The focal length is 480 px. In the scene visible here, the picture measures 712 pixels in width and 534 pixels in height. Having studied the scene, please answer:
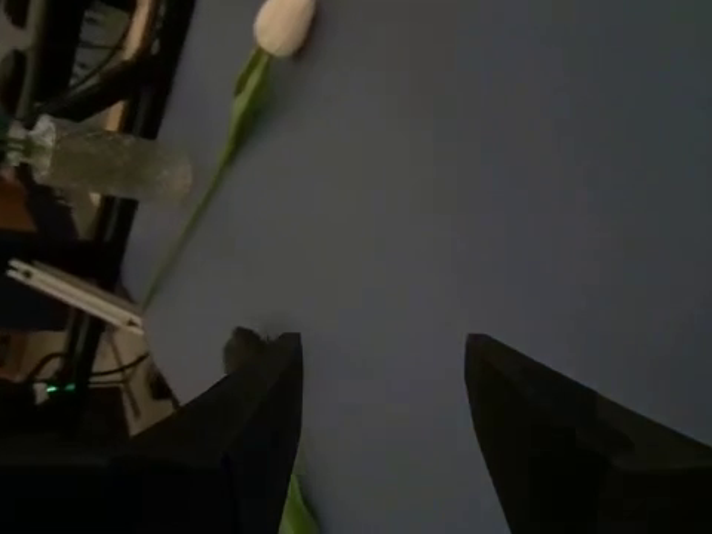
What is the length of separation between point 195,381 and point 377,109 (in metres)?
0.27

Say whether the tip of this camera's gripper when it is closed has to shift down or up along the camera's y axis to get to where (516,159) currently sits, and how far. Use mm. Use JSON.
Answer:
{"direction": "up", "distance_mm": 64}

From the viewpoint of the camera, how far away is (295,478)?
285 mm

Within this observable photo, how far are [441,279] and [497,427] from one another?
0.14m

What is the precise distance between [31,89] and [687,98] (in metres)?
0.88

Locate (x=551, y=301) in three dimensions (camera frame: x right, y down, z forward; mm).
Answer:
(76, 14, 190)

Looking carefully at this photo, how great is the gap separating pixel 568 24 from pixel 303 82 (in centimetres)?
17.3

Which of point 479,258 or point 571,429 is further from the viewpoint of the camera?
point 479,258

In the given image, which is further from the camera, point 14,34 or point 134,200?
point 14,34

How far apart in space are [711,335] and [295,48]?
10.68 inches

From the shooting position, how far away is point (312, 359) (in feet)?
0.95

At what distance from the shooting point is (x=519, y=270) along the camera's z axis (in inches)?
7.87

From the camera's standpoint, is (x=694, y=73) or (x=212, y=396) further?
(x=694, y=73)

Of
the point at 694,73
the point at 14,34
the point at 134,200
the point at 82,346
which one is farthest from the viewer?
the point at 14,34

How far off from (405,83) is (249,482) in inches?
8.96

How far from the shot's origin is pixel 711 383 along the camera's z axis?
0.499 ft

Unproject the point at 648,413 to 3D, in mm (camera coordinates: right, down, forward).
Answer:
(98, 49, 163)

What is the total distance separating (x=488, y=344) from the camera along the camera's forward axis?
3.82 inches

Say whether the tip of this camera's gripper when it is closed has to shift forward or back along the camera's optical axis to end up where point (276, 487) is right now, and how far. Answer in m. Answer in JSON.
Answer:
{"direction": "back", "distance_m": 0.030}

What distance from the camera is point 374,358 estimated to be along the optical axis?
0.836 feet

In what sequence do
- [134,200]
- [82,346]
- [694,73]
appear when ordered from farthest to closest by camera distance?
[82,346] > [134,200] > [694,73]

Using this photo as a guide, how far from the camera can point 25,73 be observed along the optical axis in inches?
29.23

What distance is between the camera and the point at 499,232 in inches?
8.17

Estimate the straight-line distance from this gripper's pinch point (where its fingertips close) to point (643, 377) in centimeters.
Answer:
10.8

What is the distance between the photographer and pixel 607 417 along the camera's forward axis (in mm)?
66

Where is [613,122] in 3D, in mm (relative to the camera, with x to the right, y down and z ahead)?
(94, -53, 177)

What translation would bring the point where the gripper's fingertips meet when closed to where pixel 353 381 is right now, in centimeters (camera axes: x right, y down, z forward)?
(-0.9, 4.4, 15.5)
